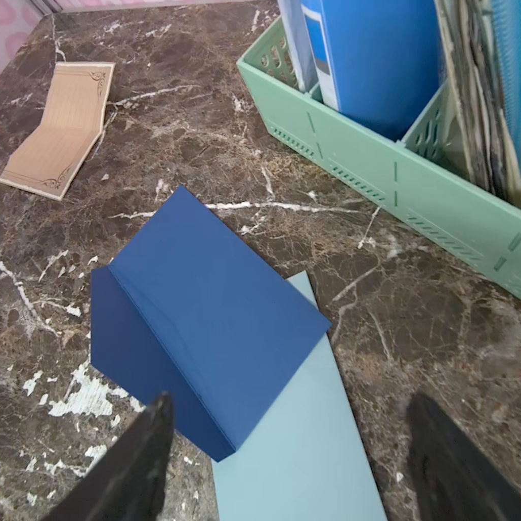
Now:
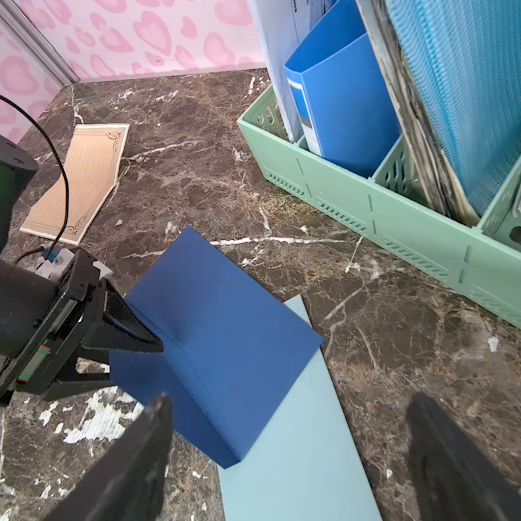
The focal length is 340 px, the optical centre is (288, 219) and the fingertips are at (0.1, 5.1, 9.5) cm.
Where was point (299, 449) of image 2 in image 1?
[299, 443]
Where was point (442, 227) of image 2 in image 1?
[484, 206]
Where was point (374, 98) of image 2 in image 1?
[410, 36]
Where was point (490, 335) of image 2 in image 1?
out of view
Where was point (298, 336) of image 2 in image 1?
[302, 319]
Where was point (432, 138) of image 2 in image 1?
[491, 93]
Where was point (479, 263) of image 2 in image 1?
out of view
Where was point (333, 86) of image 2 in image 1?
[359, 17]
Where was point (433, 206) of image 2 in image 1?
[475, 180]
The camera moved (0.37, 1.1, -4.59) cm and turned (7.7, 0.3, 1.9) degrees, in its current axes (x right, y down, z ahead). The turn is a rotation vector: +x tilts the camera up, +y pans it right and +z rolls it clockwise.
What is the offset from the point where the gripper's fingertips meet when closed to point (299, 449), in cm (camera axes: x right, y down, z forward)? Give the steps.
In image 1: (299, 443)
Lens distortion: small
With the camera's turn undone = (299, 443) rotated by (-7.7, -0.3, -1.9) degrees = (307, 515)
Disparity in y = 515 - 449 = 66 px
Pixels from centre = 515 - 219 = 296 px
Depth = (focal length * move down - pixels from centre * move ahead) / disparity = (340 * 1.1 - 296 * (-4.59)) / 66 = (374 - (-1358.64)) / 66 = 1732.64 / 66 = 26.3 cm
Right of the camera: about 0.8 cm
Down from the camera: about 16.6 cm
Offset = (right, down, depth) - fingertips = (0.8, 16.6, 26.3) - (0.1, 5.1, 9.5) = (0.7, 11.5, 16.8) cm
Would the fingertips close on that exact spot? no
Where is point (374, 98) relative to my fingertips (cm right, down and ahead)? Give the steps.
In image 1: (410, 36)
Lens distortion: small
With the camera's turn undone = (410, 36) rotated by (-7.7, -0.3, -1.9) degrees = (396, 88)
Disparity in x = 396 - 374 = 22 px
Pixels from centre = 396 - 288 = 108 px
Depth = (focal length * move right - pixels from centre * move ahead) / disparity = (340 * 0.37 - 108 * (-4.59)) / 22 = (125.8 - (-495.72)) / 22 = 621.52 / 22 = 28.3 cm
Right of the camera: about 7.1 cm
Down from the camera: about -9.4 cm
Offset = (right, down, depth) - fingertips = (7.1, -9.4, 28.3) - (0.1, 5.1, 9.5) = (7.0, -14.5, 18.8) cm
Would the fingertips close on that exact spot? no
